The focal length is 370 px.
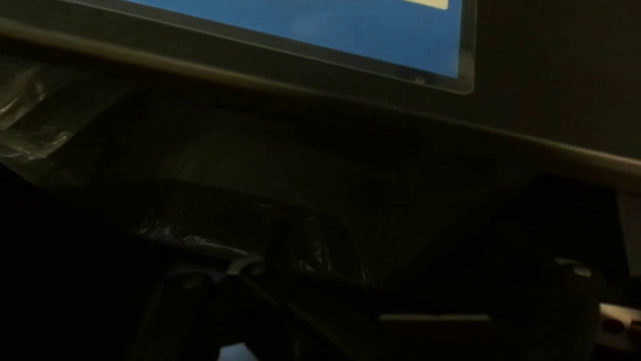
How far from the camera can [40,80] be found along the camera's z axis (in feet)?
0.911

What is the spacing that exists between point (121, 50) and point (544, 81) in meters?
0.168

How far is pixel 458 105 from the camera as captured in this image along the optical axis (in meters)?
0.142

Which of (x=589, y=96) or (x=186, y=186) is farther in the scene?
(x=186, y=186)

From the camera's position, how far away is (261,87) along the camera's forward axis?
0.468ft

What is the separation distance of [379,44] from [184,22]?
0.259ft

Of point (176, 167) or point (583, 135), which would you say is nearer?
point (583, 135)

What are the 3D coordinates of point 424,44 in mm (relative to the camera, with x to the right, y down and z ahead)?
(43, -58, 153)

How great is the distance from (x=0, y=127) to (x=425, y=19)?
31.6 cm

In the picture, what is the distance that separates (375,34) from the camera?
15.3 cm

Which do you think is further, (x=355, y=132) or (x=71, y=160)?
(x=71, y=160)

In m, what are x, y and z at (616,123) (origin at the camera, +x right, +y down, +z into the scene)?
(0.115, -0.023, 0.144)

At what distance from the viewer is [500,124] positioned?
14.0cm

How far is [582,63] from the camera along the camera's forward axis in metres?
0.156

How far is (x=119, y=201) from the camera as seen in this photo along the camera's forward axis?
0.450 m

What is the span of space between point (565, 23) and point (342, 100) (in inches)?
4.41

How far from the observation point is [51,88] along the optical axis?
28.8cm

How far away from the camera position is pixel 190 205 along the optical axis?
0.528 meters

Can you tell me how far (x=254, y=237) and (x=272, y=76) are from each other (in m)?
0.407

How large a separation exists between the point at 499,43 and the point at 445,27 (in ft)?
0.077

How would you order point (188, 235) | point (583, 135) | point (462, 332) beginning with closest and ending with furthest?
point (462, 332) → point (583, 135) → point (188, 235)

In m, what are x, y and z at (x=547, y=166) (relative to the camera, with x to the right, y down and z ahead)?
(0.090, -0.007, 0.147)

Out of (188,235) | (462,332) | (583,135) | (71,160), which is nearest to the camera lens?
(462,332)
